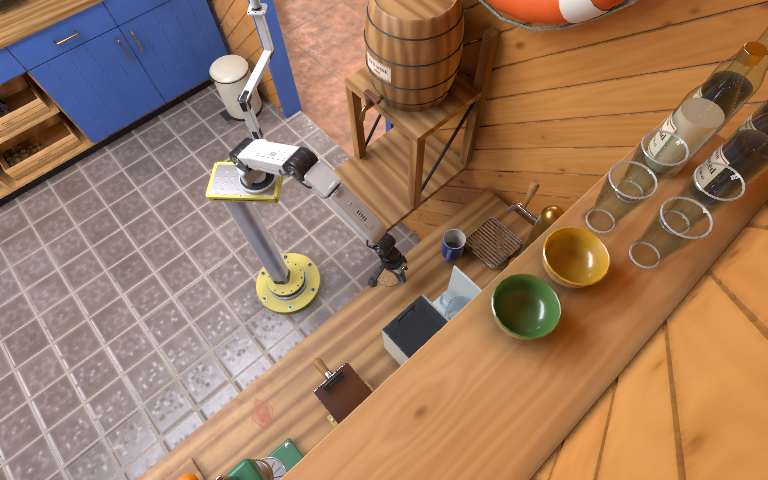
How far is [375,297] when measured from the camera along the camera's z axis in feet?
4.989

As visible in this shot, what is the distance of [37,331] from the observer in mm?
2439

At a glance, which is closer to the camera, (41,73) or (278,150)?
(278,150)

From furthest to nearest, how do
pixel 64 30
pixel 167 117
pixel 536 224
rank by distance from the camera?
1. pixel 167 117
2. pixel 64 30
3. pixel 536 224

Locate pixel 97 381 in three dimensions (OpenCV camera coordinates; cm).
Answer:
(-148.8, 73.5, 230.2)

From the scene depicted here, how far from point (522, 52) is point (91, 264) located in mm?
2625

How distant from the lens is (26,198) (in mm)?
2864

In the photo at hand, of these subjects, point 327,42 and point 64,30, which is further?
point 327,42

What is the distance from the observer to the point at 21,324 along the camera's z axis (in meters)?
2.461

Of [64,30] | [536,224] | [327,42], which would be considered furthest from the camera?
[327,42]

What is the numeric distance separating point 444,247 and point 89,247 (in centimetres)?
230.2

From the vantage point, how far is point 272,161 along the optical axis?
1.306 metres

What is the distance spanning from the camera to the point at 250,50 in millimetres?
2873

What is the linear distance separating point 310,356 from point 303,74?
8.270 feet

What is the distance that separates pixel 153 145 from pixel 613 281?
3.131 meters

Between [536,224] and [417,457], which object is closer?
[417,457]

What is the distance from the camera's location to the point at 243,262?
260.2 centimetres

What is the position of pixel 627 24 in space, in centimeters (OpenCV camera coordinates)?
(52.1, -46.1, 94.9)

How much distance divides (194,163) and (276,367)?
2.017 meters

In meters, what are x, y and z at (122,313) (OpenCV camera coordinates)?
(-1.460, 0.410, 2.474)

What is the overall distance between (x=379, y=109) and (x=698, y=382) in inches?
45.41

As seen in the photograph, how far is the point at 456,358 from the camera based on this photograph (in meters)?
0.645

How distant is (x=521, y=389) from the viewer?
62.2 cm
